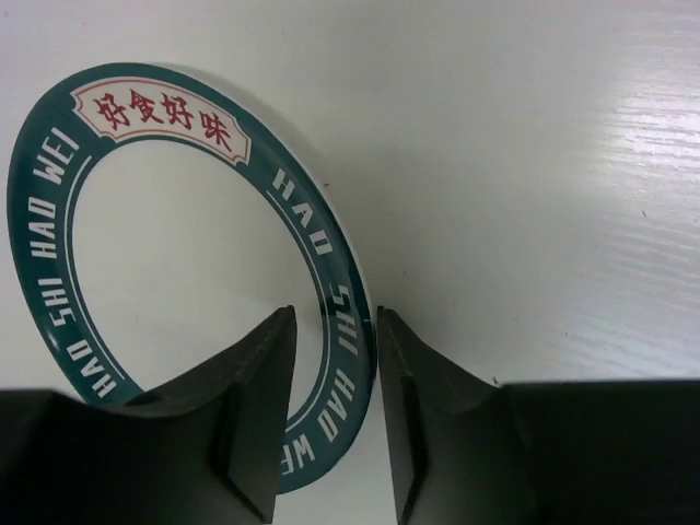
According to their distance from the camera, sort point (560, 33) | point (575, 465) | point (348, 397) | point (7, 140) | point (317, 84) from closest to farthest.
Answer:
point (575, 465) < point (560, 33) < point (317, 84) < point (348, 397) < point (7, 140)

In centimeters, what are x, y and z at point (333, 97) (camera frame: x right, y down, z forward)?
(-0.6, -5.0, 13.0)

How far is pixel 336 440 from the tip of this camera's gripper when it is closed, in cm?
4.9

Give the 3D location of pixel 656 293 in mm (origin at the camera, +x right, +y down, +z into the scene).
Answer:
(80, 8, 113)

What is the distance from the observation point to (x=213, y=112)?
13.8cm

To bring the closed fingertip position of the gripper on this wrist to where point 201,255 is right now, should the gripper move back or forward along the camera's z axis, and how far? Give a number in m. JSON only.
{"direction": "forward", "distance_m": 0.019}

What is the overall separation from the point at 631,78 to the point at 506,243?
0.050 m

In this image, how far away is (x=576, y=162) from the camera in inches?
4.34

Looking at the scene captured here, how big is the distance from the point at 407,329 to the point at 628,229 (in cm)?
6.3

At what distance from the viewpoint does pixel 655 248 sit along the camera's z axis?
0.110 meters

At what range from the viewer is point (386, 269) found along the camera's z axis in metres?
0.142

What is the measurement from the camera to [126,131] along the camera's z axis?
0.508 ft

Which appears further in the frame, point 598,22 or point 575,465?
point 598,22

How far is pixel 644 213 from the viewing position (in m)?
0.108

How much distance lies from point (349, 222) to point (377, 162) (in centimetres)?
2.2

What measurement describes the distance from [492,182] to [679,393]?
94 millimetres

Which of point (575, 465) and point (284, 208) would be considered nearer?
point (575, 465)

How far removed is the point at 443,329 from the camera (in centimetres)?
14.1

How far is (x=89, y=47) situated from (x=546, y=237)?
17.7 centimetres

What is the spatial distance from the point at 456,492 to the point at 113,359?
0.682 feet

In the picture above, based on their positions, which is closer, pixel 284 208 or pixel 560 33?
pixel 560 33

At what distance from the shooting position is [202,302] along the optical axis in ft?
0.583

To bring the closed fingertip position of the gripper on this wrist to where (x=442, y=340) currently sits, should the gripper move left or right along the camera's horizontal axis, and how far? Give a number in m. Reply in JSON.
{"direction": "right", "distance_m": 0.036}

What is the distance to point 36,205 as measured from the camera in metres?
0.182

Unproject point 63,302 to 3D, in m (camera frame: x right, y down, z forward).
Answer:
(-0.139, 0.019, 0.203)

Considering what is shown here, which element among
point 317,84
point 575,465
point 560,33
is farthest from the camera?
point 317,84

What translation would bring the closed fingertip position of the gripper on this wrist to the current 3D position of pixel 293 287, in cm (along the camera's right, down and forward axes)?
(-1.5, -1.0, 0.7)
